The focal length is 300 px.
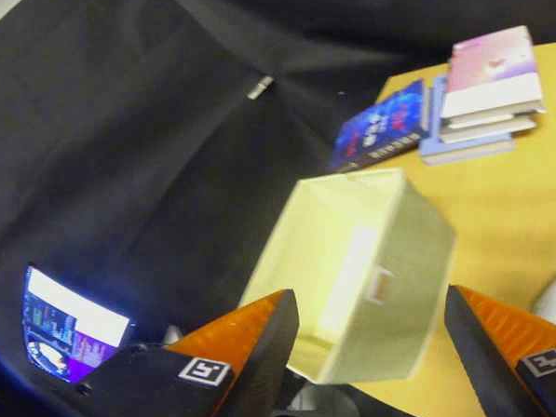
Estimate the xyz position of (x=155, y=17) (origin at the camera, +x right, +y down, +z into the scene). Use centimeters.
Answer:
(-53.7, -76.3, 87.2)

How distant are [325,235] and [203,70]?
2.740 ft

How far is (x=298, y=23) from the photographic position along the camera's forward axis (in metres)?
0.809

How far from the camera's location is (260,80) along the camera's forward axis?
104.1 cm

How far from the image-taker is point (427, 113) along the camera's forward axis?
1.606ft

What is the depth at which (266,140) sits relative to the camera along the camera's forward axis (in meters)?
1.060

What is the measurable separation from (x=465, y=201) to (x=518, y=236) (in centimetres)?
11.8

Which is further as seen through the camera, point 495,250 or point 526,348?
point 495,250

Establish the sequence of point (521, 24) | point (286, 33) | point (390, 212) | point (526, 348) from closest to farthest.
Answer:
point (526, 348), point (390, 212), point (521, 24), point (286, 33)

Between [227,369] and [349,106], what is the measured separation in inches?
44.17

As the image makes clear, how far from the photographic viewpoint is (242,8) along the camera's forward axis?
84.5cm

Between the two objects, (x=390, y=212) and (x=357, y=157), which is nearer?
(x=390, y=212)

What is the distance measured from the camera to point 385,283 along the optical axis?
28.5 cm

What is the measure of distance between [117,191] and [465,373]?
99.2 cm

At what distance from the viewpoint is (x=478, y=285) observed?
0.328 meters

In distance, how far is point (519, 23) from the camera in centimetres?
39.4

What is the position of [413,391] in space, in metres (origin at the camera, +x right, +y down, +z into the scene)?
(0.151, 0.296, 0.317)

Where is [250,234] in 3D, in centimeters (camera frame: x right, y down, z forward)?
(-9.8, 10.0, 103.8)

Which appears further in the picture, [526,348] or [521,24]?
[521,24]

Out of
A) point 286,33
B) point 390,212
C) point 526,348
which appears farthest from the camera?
point 286,33

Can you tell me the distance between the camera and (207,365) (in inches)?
3.23

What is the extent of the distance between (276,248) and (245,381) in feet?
1.248

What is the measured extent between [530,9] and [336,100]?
766 mm
